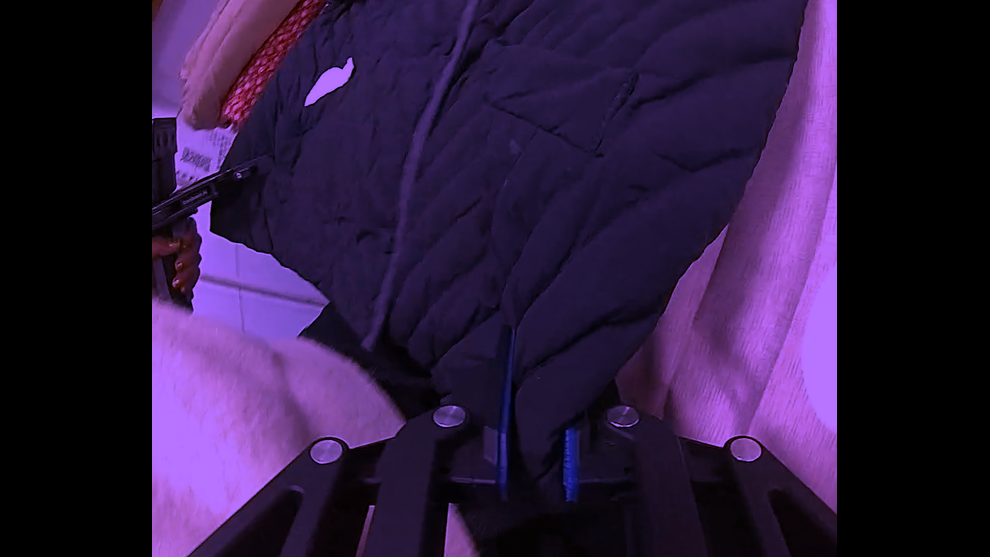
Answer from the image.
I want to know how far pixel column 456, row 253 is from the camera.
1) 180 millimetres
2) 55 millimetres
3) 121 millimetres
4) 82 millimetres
1) 180 millimetres
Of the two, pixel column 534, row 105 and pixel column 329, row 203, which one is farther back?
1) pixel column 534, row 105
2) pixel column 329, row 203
2) pixel column 329, row 203
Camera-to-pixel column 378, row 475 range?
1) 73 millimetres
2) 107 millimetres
1) 73 millimetres
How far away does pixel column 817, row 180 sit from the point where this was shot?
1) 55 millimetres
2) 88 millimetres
2) 88 millimetres
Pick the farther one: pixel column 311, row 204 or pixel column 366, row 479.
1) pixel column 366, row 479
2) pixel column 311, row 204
2) pixel column 311, row 204
